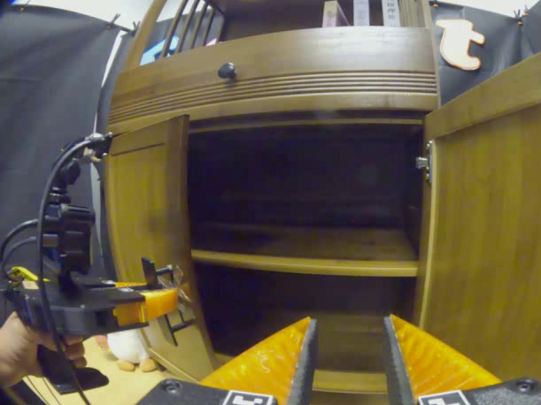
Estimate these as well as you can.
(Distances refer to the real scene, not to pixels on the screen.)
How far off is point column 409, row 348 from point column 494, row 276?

114 mm

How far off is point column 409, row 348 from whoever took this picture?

95 mm

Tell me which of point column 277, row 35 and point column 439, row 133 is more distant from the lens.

point column 277, row 35

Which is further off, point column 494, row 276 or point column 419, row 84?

point column 419, row 84

